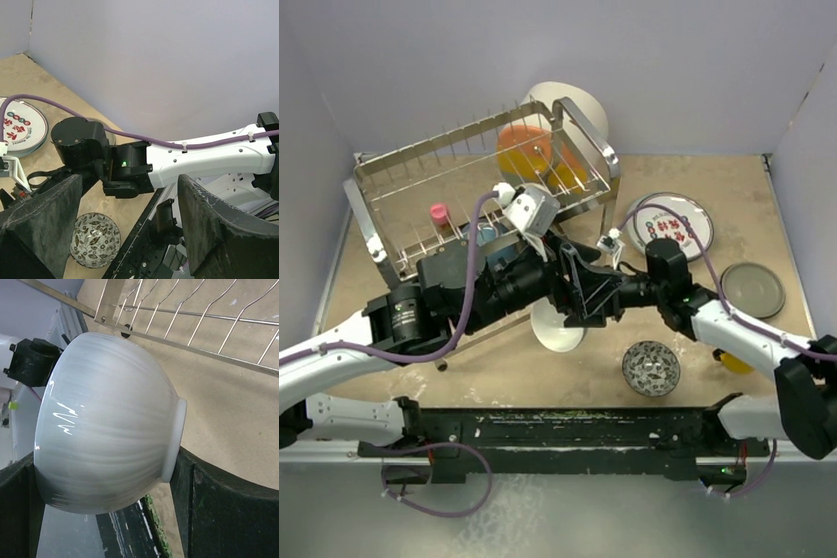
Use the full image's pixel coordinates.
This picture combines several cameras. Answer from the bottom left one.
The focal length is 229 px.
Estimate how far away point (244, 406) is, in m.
0.235
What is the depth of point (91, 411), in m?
0.101
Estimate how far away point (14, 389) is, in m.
1.052
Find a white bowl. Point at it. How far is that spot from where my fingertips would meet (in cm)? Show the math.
Where the fingertips would meet: at (108, 445), depth ≈ 15.0 cm
White bowl: at (107, 418), depth ≈ 10.2 cm
Ahead = object depth - fingertip depth = 10.2 - 15.0 = -4.8 cm
Right of the fingertips ≈ 0.0 cm
Down from the fingertips ≈ -1.7 cm
Total distance = sqrt(ahead^2 + right^2 + down^2) = sqrt((-4.8)^2 + 0.0^2 + (-1.7)^2) = 5.1 cm
